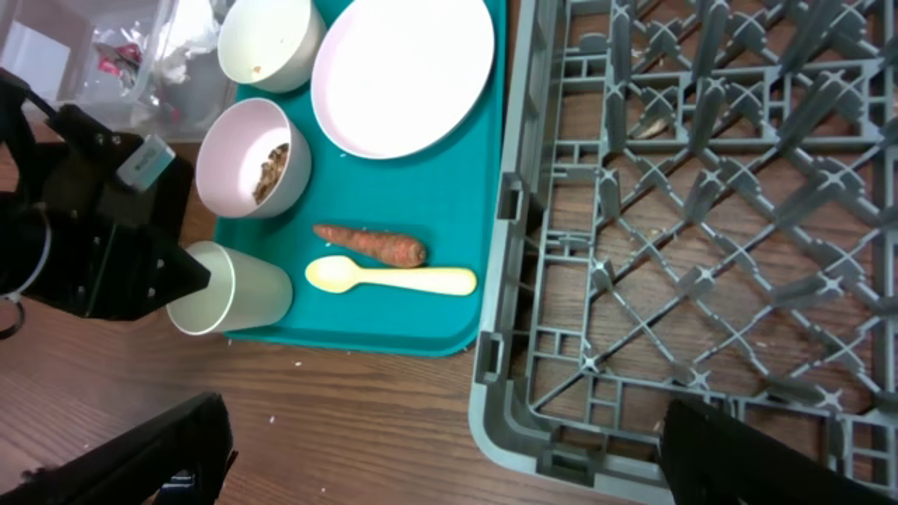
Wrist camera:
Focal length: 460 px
**If the camera image were mistakenly flipped horizontally, would the white cup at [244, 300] appear to the left or right of the gripper?**
right

**If you push the white cup sideways from its left side, as seen from the camera, does it move toward the gripper or away from the gripper?**
toward the gripper

